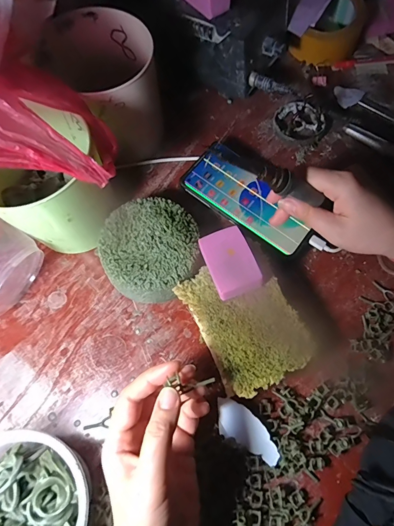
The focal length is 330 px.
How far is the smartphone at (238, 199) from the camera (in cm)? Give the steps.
Edges: (199, 157), (308, 240)
Real size parallel to the image plane ≈ 15.7 cm
Apparent size = √((308 − 199)² + (240 − 157)²) = 137 px
Distance from the camera = focal length × real size ÷ apparent size = 330 × 15.7 ÷ 137 = 37.8 cm
